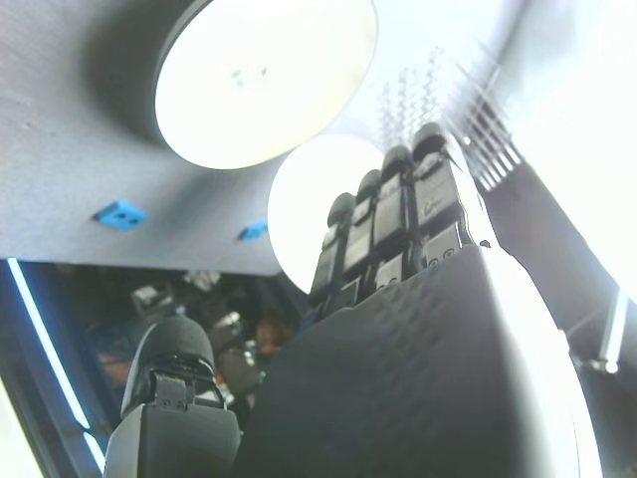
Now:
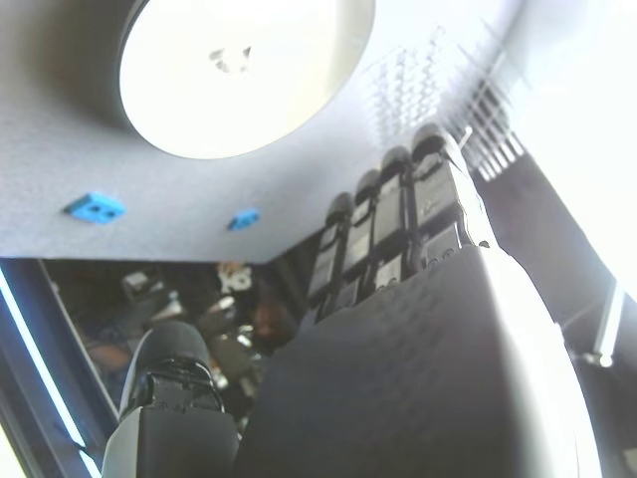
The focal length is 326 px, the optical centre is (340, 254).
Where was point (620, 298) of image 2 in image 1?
[624, 304]
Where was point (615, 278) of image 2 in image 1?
[617, 283]
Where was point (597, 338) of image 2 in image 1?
[602, 344]
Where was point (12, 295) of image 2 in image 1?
[33, 301]
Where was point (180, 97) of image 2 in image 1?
[203, 112]
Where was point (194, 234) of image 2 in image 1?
[208, 243]
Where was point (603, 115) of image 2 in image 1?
[596, 125]
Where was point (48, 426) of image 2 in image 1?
[65, 429]
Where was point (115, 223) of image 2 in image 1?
[137, 230]
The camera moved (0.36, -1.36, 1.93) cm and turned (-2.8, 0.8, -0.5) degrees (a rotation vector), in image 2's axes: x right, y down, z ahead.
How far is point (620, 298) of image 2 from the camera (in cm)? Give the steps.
Same point in image 1: (624, 304)
Lens distortion: small
With the camera's turn undone = (624, 304) rotated by (2.8, -0.8, 0.5) degrees = (614, 290)
Disparity in y = 290 - 298 = -8 px, too small to triangulate
Estimated depth ≈ 60.9 cm
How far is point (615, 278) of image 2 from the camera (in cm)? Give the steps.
Same point in image 1: (617, 283)
Lens distortion: small
With the camera's turn undone = (617, 283) rotated by (2.8, -0.8, 0.5) degrees = (608, 269)
Disparity in y = 269 - 278 = -9 px, too small to triangulate
Estimated depth ≈ 64.2 cm
